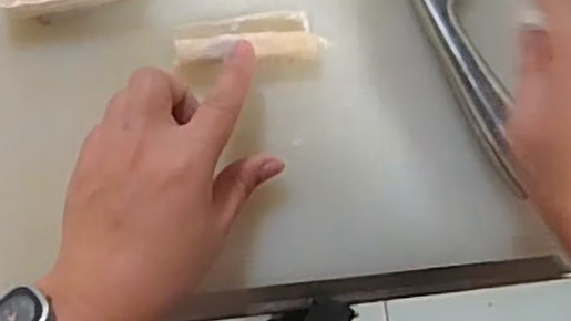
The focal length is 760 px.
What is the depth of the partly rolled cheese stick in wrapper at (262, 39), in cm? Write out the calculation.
Edges: (173, 43), (323, 38)
Physical size ~ 8.4 cm
Size in pixels = sqrt((323 - 173)**2 + (43 - 38)**2) = 150 px
Depth = focal length * physical size / size in pixels = 760 * 8.4 / 150 = 42.6 cm
